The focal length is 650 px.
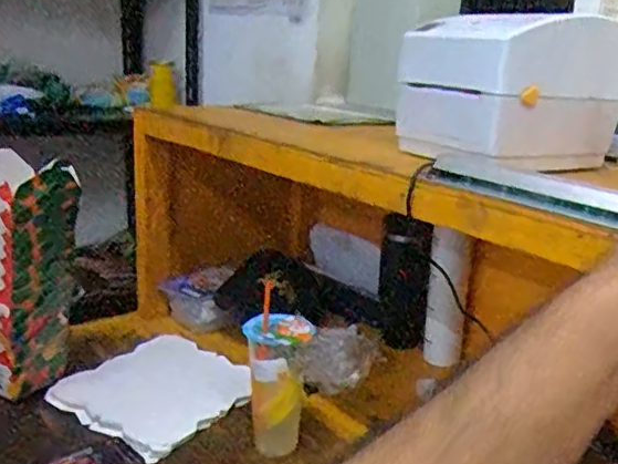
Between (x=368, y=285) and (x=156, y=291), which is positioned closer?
(x=156, y=291)

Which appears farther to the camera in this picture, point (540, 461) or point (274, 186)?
point (274, 186)

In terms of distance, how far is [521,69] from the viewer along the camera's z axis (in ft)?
2.157

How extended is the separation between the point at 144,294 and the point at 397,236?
0.512 meters

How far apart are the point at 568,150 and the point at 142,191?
74.3 centimetres

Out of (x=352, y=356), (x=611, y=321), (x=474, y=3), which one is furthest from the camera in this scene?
(x=474, y=3)

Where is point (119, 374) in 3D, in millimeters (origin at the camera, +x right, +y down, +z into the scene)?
(-307, 232, 1056)

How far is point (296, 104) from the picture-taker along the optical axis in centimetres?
146.0

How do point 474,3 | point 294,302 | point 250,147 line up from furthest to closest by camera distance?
point 474,3 > point 294,302 > point 250,147

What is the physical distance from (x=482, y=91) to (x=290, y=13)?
34.41 inches

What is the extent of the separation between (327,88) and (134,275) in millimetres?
573

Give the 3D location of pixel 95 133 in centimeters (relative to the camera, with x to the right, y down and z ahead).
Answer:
(-58.9, -27.1, 181.3)

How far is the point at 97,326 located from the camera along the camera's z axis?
1.173 m

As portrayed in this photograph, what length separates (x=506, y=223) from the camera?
0.590 m

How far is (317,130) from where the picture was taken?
1071mm

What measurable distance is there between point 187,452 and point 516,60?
629mm

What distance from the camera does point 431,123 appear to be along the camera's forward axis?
2.409 feet

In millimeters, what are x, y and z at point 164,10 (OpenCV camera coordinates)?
(-392, -598, 1780)

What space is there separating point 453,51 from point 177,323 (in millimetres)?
823

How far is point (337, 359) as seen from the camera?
104.4 centimetres

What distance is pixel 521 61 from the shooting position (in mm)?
654

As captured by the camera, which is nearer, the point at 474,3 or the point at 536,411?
the point at 536,411

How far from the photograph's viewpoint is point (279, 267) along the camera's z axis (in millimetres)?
1228
